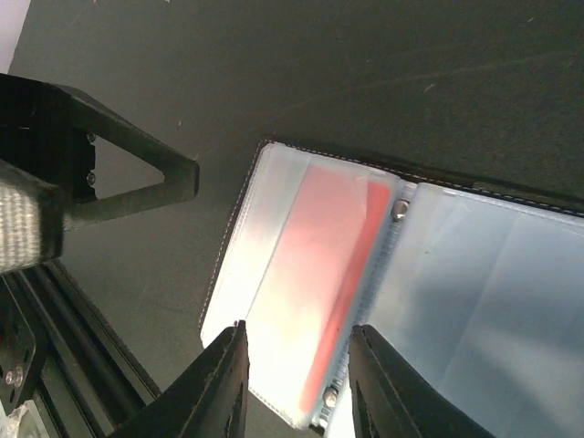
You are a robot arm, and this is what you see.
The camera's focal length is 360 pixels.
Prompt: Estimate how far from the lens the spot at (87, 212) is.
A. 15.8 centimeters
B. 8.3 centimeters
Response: A. 15.8 centimeters

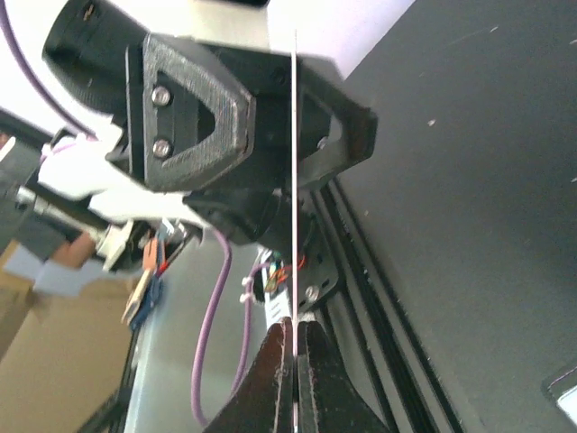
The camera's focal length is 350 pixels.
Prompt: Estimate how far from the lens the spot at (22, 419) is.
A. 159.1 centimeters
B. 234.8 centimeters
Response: B. 234.8 centimeters

